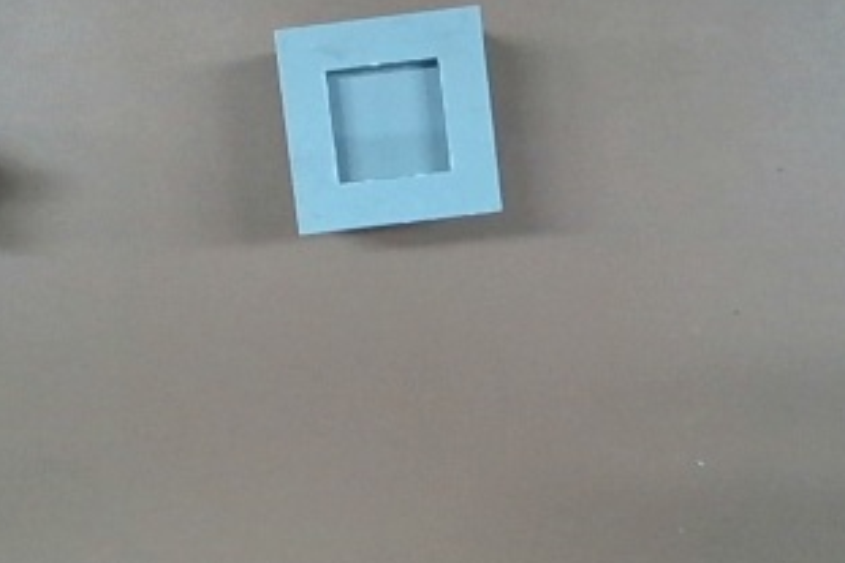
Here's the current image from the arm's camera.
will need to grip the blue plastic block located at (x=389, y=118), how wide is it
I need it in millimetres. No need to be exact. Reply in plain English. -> About 89 mm, judging by the image.
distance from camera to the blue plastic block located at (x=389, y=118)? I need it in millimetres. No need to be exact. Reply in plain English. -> It's about 470 mm away.
